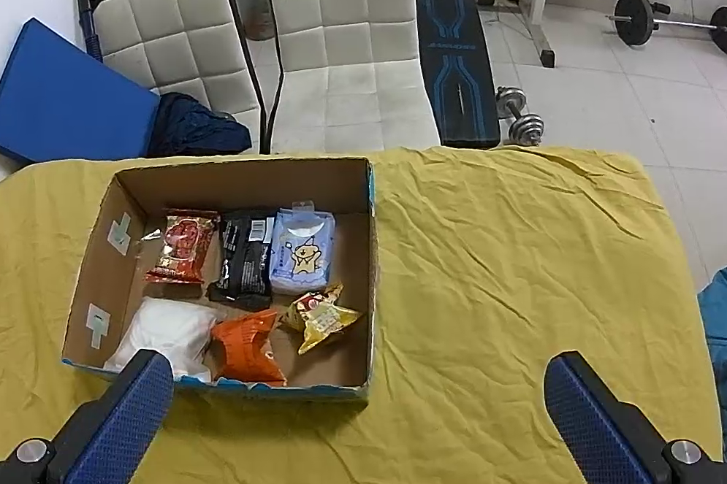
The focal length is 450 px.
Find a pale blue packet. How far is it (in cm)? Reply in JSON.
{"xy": [302, 258], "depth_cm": 49.0}
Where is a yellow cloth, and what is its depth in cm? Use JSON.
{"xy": [507, 285], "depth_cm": 50.2}
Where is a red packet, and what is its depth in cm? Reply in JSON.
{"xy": [182, 244], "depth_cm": 51.5}
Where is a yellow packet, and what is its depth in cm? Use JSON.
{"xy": [322, 317], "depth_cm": 44.2}
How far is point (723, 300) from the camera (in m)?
0.693
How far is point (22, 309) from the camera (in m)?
0.500
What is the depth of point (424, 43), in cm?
161.1
